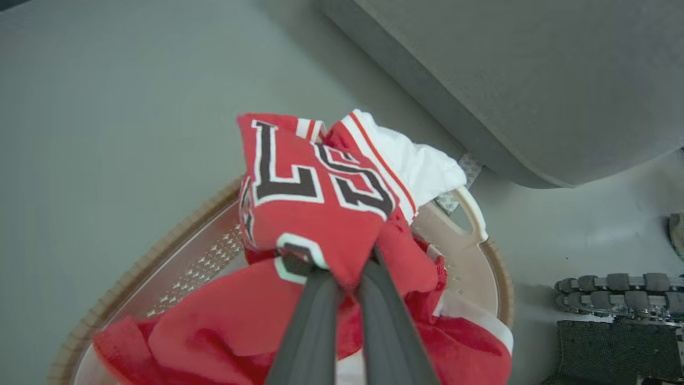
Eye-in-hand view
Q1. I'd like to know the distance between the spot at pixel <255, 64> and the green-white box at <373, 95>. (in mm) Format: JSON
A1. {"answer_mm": null}

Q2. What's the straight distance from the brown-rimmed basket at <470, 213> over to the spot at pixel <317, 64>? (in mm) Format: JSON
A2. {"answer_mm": 353}

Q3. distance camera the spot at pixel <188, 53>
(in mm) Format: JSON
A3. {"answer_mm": 369}

